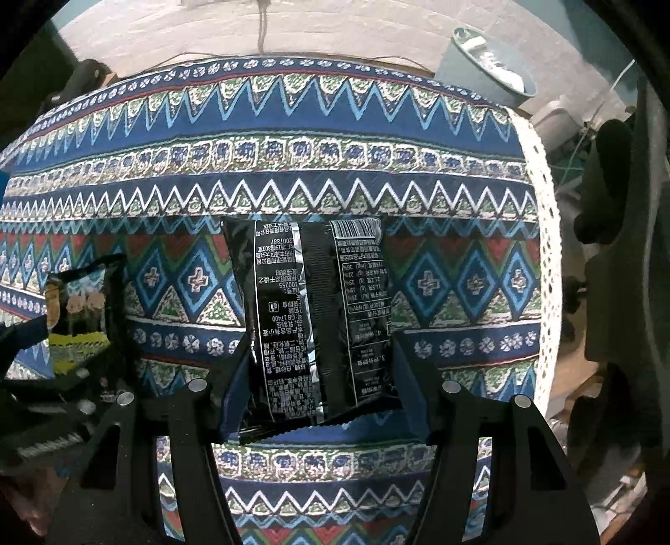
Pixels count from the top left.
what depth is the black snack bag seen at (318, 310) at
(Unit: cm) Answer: approx. 10cm
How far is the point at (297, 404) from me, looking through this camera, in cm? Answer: approx. 10cm
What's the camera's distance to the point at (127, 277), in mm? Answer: approx. 145mm
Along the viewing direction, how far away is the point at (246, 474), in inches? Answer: approx. 5in
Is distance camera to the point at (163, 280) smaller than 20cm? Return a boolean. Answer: true
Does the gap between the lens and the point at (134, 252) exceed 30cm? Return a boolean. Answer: false
